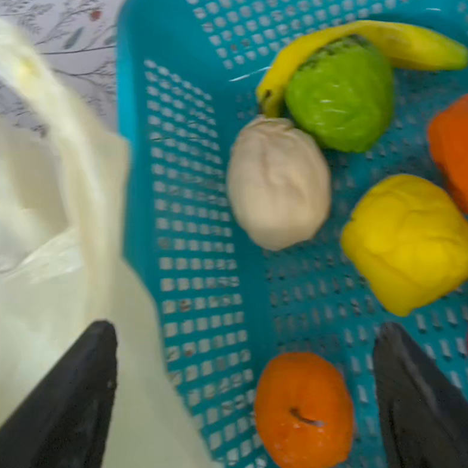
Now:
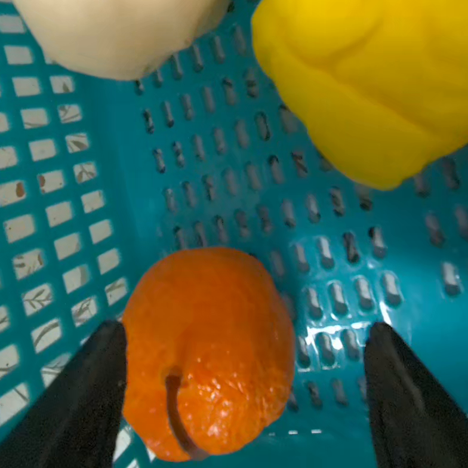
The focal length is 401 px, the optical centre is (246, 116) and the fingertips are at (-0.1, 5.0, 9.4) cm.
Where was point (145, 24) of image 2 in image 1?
[298, 230]
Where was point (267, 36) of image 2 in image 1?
[352, 243]
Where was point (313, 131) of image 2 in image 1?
[370, 284]
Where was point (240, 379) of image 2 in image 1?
[328, 417]
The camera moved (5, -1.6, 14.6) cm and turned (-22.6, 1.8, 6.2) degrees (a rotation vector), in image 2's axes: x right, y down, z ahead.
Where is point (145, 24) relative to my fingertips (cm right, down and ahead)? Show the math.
Match in image 1: (298, 230)
Lens distortion: small
With the camera's turn undone = (298, 230) rotated by (22.6, -1.8, -6.2) degrees = (287, 63)
Disparity in x = 287 - 145 = 142 px
Pixels from centre = 287 - 246 = 41 px
Depth = (focal length · move right - pixels from centre · move ahead) / disparity = (401 · 5 - 41 · 14.6) / 142 = (2005 - 598.6) / 142 = 1406.4 / 142 = 9.9 cm
Right of the camera ≈ -2.5 cm
Down from the camera ≈ -2.1 cm
Offset = (right, down, depth) - fingertips = (-2.5, -2.1, 9.9) - (-0.1, 5.0, 9.4) = (-2.4, -7.1, 0.5) cm
Between the fingers? no
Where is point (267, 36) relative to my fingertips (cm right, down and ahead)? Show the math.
Match in image 1: (352, 243)
Lens distortion: small
With the camera's turn undone = (352, 243) rotated by (22.6, -1.8, -6.2) degrees = (339, 70)
Disparity in x = 339 - 267 = 72 px
Pixels from centre = 339 - 246 = 93 px
Depth = (focal length · move right - pixels from centre · move ahead) / disparity = (401 · 5 - 93 · 14.6) / 72 = (2005 - 1357.8) / 72 = 647.2 / 72 = 9.0 cm
Right of the camera = (x - centre x) · depth / focal length = (267 - 246) · 9.0 / 401 = 0.5 cm
Down from the camera = (y - centre y) · depth / focal length = (36 - 116) · 9.0 / 401 = -1.8 cm
Offset = (right, down, depth) - fingertips = (0.5, -1.8, 9.0) - (-0.1, 5.0, 9.4) = (0.6, -6.8, -0.4) cm
Between the fingers? no
